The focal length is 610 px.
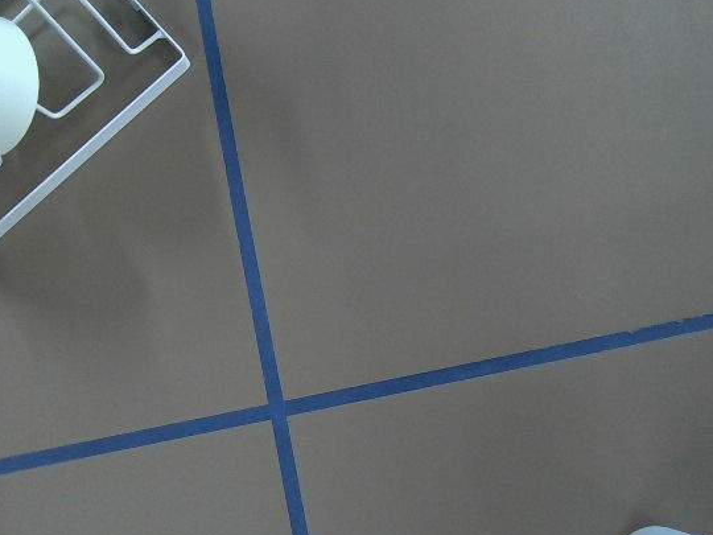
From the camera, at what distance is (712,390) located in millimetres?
394

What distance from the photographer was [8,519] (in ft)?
1.264

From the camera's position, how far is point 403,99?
41.7 centimetres

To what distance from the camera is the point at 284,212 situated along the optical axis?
40.8 cm

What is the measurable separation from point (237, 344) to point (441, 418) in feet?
0.461

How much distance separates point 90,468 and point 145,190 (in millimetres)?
183

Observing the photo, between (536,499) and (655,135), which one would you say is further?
(655,135)

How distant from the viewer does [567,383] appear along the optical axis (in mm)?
395

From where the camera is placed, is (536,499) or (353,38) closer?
(536,499)

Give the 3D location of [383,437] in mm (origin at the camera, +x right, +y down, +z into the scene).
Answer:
(17, 109, 391)

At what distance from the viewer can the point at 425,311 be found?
1.314ft

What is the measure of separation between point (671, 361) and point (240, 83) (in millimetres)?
338

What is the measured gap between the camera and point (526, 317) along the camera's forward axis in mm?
400

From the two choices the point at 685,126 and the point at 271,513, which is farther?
the point at 685,126

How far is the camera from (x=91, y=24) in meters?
0.419

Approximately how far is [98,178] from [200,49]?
4.38 inches

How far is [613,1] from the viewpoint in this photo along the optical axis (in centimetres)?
42.6

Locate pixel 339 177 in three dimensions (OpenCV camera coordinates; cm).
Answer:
(-1.1, -6.0, 41.1)

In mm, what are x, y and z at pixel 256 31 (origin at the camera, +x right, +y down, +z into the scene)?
(-68, -161, 423)

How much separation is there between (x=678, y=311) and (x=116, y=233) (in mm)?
372

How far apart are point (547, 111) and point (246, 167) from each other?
0.675ft
